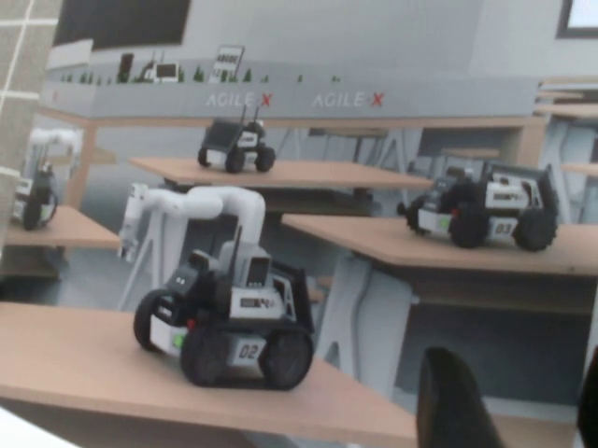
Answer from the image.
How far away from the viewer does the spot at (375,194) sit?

14.8 cm.

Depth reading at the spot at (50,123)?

21.8 cm.

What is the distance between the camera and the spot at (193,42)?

18.7 cm.

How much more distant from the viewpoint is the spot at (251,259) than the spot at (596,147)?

4.0 cm.

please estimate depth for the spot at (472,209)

13.5 cm.

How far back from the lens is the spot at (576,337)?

12.1 cm.

